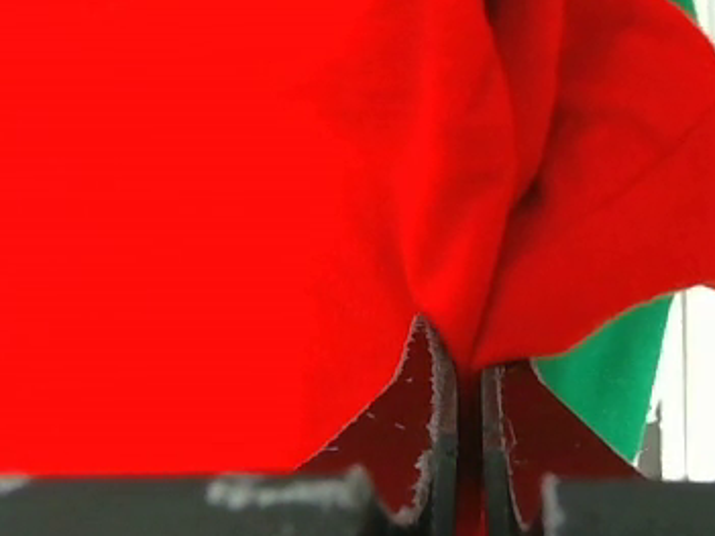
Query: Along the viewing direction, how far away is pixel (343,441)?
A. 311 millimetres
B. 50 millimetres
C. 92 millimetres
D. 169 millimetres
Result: C
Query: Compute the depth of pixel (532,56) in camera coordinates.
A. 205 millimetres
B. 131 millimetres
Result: B
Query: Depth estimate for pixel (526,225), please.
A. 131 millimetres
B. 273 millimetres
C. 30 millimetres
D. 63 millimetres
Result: A
